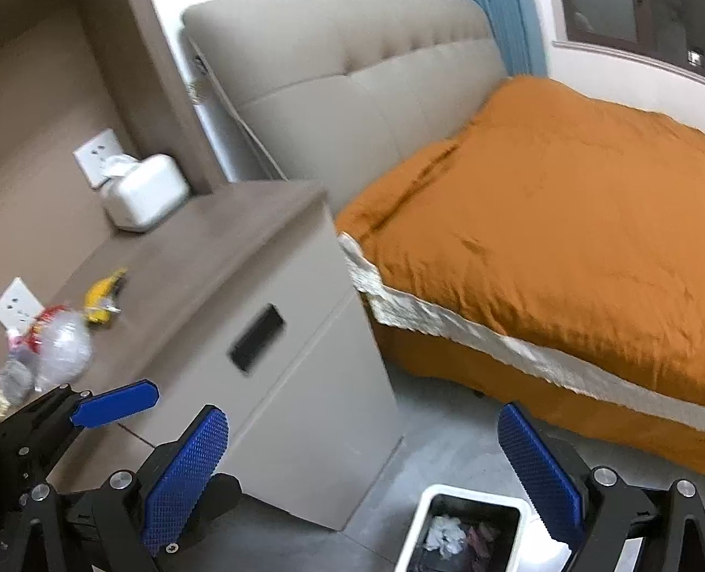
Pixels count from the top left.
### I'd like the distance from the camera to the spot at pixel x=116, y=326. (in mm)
279

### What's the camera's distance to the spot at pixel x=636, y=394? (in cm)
43.5

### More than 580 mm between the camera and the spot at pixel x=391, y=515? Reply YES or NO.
YES

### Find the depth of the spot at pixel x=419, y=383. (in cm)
102.0

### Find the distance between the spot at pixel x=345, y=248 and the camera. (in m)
0.647

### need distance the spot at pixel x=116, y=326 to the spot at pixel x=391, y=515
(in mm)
807

